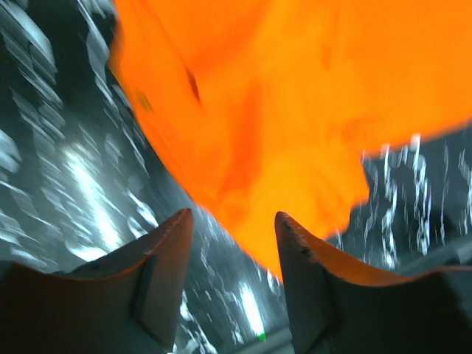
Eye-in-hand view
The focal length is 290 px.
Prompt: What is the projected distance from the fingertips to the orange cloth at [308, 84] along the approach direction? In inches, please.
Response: approx. 7.0 in

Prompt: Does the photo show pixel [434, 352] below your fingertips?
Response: yes

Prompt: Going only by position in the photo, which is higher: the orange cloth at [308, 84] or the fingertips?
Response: the orange cloth at [308, 84]

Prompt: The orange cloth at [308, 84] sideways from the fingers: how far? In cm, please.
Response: 7.3 cm to the right

